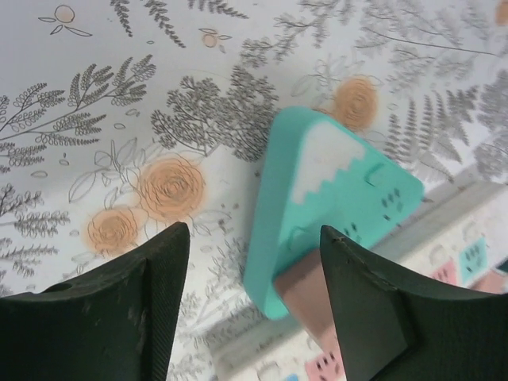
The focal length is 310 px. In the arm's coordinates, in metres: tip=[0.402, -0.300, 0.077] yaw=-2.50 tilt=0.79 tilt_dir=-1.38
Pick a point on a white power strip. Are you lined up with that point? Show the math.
White power strip: pixel (456, 242)
Spot straight below the gripper: (216, 205)
Offset right in the image ≈ 0.204 m
Offset up in the image ≈ -0.045 m
Image right, in the arm's axes = (cos(yaw), sin(yaw)) = (cos(-2.50), sin(-2.50)) = (-0.801, -0.598)
Image up, in the arm's axes = (-sin(yaw), cos(yaw)) = (0.598, -0.801)
Move = offset right × image right + offset up × image up = 0.204 × (-0.801, -0.598) + (-0.045) × (0.598, -0.801) = (-0.190, -0.086) m
Goal = tip + move = (0.402, -0.300) + (-0.190, -0.086) = (0.212, -0.386) m
Length of the move = √((-0.190)² + (-0.086)²) = 0.209 m
Lined up (within 0.02 m)? 0.209 ≥ 0.02, so no
